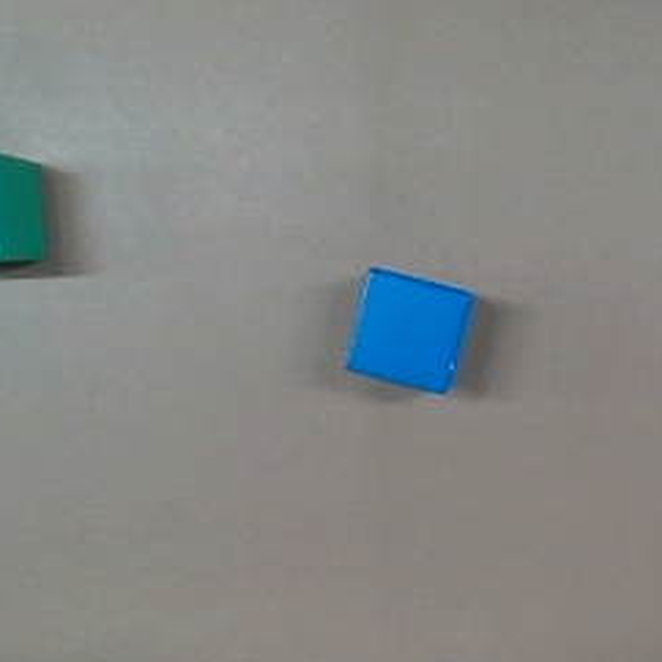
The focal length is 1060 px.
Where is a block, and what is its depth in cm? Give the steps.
Location: (411, 321)
Endpoints: (357, 319), (461, 344)
Span in pixels = √((461 − 357)² + (344 − 319)²) = 107 px
Actual span ≈ 4.9 cm
Distance from the camera = focal length × actual span / span in pixels = 1060 × 4.9 / 107 = 48.5 cm
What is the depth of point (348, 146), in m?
0.529
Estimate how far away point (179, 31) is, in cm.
52.4
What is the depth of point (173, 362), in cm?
55.3
